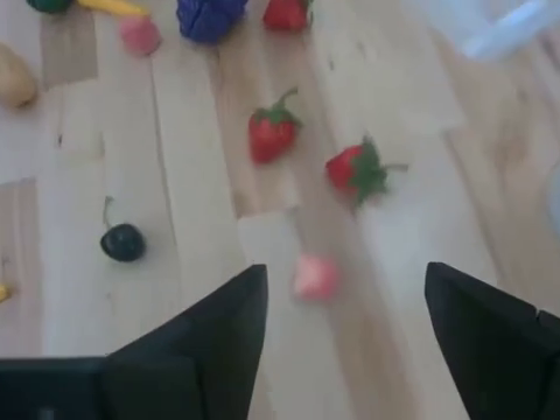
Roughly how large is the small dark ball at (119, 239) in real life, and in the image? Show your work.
Physical size ~ 2.6 cm
Endpoints: (109, 229), (138, 258)
Apparent size = sqrt((138 - 109)**2 + (258 - 229)**2) = 41 px
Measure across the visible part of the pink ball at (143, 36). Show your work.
Physical size ~ 2.9 cm
Endpoints: (120, 36), (160, 36)
Apparent size = 160 - 120 = 40 px
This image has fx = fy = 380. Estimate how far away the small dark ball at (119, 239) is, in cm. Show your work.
Depth = focal length * physical size / apparent size = 380 * 2.6 / 41 = 24.1 cm
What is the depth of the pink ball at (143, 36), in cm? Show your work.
Depth = focal length * physical size / apparent size = 380 * 2.9 / 40 = 27.6 cm
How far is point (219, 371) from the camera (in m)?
0.067
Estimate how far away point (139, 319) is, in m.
0.246
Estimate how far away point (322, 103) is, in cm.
28.4
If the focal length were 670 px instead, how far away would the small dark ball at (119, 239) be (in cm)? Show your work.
Depth = focal length * physical size / apparent size = 670 * 2.6 / 41 = 42.5 cm
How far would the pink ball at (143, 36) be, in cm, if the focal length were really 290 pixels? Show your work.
Depth = focal length * physical size / apparent size = 290 * 2.9 / 40 = 21.0 cm
